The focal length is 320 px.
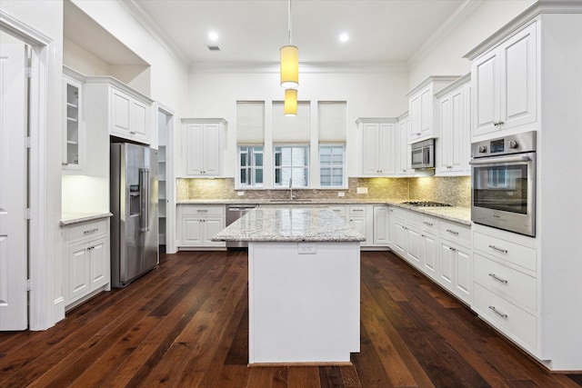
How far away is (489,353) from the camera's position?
236 centimetres

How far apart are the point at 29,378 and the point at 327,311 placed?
6.50 ft

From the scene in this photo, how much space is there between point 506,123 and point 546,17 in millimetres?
720

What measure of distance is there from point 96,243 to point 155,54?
10.2ft

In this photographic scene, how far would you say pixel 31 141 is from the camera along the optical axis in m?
2.73

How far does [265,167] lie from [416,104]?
3.02m

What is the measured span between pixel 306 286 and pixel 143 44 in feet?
14.1

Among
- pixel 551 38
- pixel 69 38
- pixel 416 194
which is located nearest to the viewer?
pixel 551 38

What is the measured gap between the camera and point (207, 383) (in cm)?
202

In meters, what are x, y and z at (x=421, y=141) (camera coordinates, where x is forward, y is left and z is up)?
(4.80, -1.97, 0.79)

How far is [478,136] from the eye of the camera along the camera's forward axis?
2865 millimetres

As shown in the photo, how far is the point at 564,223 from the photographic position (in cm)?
215

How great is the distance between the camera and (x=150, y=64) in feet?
15.9

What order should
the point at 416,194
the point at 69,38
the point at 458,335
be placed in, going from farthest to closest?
the point at 416,194 > the point at 69,38 > the point at 458,335

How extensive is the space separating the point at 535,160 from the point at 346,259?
1.47 m

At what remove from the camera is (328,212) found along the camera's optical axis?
143 inches

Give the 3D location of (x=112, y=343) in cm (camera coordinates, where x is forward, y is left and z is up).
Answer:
(253, 142, -118)

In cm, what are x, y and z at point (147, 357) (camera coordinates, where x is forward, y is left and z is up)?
(232, 104, -119)

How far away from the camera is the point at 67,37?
393 cm

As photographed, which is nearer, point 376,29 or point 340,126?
point 376,29

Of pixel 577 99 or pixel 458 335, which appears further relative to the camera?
pixel 458 335

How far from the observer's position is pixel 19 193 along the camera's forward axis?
2.71 m
